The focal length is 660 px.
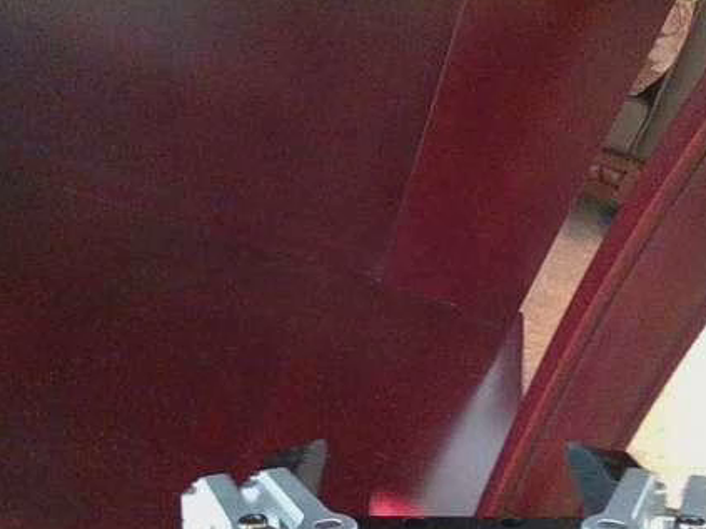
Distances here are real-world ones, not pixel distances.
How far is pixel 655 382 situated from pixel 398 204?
0.437 m

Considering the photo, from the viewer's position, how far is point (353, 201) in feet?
2.555

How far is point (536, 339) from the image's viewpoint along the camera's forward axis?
0.891m

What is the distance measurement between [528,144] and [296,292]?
0.318m

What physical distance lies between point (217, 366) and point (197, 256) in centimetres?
17.5

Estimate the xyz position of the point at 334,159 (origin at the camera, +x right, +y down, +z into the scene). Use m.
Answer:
(-0.019, -0.117, 0.751)

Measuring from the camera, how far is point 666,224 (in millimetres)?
324

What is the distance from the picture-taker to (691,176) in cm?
30.5

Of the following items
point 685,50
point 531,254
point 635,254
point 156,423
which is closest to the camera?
point 635,254

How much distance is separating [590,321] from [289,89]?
0.454 metres

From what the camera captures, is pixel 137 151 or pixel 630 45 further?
pixel 137 151

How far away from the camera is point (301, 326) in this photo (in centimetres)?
75.1

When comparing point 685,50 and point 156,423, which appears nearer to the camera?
point 156,423

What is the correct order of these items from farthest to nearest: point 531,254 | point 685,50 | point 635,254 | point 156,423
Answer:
1. point 685,50
2. point 531,254
3. point 156,423
4. point 635,254

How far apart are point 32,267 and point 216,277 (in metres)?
0.191

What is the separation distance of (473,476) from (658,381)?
29.7 centimetres

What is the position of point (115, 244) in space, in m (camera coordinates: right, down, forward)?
(-0.274, -0.022, 0.795)

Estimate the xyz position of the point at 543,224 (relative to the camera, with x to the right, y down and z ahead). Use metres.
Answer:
(0.222, -0.047, 0.748)

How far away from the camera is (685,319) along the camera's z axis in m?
0.355

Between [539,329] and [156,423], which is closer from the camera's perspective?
[156,423]

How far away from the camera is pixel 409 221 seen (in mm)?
780

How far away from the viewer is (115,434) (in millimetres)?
597

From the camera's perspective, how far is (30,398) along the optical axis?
0.612m
